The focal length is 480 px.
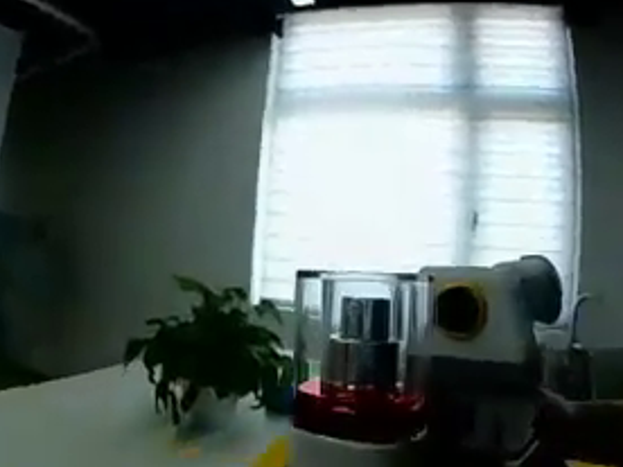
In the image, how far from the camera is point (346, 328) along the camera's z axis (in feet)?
0.451

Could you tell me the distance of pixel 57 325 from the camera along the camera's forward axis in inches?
124.26

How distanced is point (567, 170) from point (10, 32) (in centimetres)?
361.3

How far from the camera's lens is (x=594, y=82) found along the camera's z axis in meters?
2.166

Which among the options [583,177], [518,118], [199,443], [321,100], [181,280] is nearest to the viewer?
[199,443]

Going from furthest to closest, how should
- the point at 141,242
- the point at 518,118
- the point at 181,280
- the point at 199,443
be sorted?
the point at 141,242
the point at 518,118
the point at 181,280
the point at 199,443

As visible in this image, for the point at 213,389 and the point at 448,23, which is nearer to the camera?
the point at 213,389

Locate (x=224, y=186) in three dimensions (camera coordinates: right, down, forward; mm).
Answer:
(-523, -287, 2842)

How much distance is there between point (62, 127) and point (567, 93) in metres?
3.521

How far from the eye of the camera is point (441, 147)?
2.482m

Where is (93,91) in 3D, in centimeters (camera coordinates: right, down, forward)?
(-166.3, -109.8, 327.7)

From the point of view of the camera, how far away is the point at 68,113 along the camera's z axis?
334.1 centimetres

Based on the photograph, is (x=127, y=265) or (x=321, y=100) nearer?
(x=321, y=100)

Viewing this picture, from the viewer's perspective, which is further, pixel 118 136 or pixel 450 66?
pixel 118 136

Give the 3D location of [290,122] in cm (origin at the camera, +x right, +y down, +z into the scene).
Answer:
(-12.8, -65.8, 279.3)

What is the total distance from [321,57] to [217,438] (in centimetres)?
233.7

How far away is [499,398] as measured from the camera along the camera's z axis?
0.207m

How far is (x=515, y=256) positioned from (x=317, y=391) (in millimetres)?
2421

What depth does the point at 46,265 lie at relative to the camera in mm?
3234

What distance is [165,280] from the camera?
2.900m

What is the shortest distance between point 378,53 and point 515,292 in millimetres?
2670

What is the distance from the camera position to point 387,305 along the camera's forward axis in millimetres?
137

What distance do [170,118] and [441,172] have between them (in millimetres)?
1768
